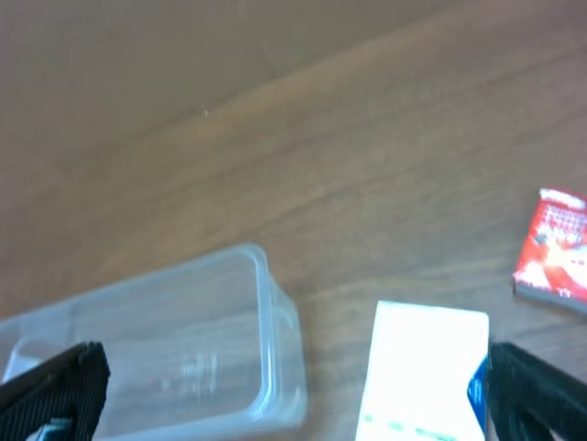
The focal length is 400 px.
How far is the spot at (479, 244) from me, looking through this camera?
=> 35.3 cm
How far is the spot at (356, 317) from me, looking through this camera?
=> 36.2 cm
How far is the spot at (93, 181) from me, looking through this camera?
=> 66.3 cm
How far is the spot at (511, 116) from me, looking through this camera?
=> 41.0 cm
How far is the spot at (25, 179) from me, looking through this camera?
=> 75.1 cm
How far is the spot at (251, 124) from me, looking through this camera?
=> 57.7 cm
